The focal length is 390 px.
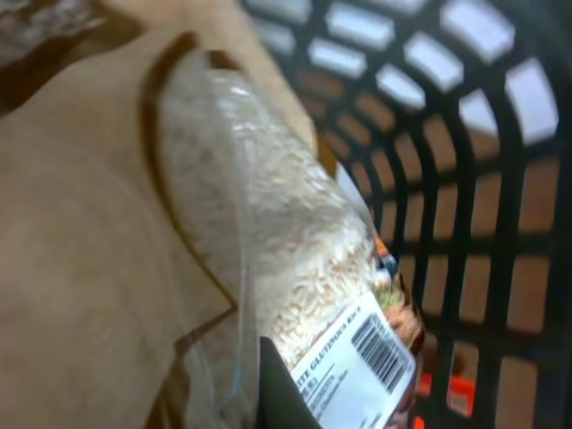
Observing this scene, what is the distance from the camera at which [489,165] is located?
0.167 meters

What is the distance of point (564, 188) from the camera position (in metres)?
0.139

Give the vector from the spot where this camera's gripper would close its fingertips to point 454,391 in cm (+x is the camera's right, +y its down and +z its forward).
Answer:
(7.7, 3.6, 6.6)

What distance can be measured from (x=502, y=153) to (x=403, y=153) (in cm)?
5.8

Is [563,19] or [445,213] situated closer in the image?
[563,19]

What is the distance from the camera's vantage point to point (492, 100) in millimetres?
161

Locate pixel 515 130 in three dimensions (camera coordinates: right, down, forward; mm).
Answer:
(87, -32, 156)

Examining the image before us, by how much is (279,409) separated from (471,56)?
152 mm

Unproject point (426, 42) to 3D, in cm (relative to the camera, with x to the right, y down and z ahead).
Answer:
(5.6, -7.0, 16.3)

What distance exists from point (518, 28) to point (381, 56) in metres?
0.053

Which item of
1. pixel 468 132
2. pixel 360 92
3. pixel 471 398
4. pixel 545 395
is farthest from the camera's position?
pixel 360 92

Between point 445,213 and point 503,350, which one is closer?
point 503,350

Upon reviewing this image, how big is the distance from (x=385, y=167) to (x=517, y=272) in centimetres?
9.9

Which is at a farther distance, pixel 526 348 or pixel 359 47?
pixel 359 47

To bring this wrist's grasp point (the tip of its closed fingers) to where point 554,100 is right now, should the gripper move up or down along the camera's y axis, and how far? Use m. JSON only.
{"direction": "up", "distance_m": 0.074}

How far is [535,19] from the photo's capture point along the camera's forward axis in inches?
5.34

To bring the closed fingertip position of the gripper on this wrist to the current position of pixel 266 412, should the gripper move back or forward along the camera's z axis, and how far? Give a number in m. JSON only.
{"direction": "back", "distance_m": 0.033}

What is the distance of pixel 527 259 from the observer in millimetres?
146

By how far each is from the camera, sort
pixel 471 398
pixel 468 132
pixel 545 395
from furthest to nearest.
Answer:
pixel 468 132 → pixel 471 398 → pixel 545 395

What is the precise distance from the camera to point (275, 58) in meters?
0.194

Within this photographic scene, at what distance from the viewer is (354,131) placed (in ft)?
0.772

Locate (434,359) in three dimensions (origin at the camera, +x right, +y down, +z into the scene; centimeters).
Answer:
(6.3, 6.2, 17.3)

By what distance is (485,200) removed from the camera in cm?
16.7

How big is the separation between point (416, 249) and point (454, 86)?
0.254 feet

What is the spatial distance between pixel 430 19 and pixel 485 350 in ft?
0.415

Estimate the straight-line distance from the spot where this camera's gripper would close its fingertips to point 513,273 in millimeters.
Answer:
108

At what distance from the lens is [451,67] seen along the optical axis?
16.6 cm
